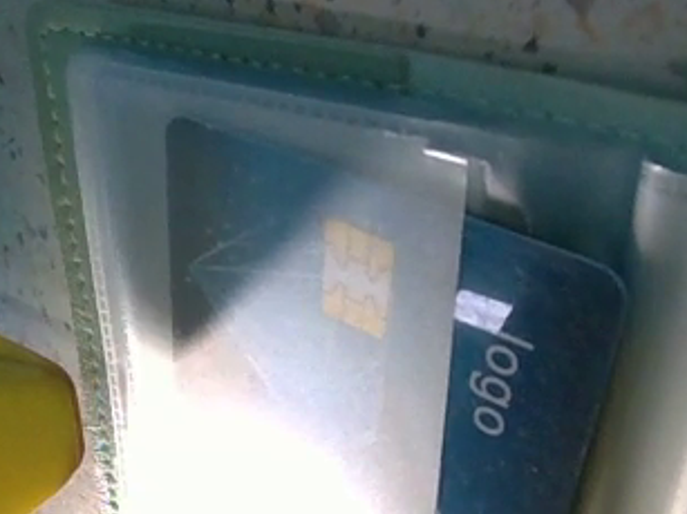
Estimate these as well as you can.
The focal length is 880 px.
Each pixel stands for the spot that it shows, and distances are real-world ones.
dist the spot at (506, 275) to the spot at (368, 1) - 3.2 cm
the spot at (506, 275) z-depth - 7.8 cm
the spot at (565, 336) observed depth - 7.7 cm
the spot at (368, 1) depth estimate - 9.0 cm
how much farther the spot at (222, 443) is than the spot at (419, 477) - 2.3 cm
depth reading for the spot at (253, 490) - 11.5 cm
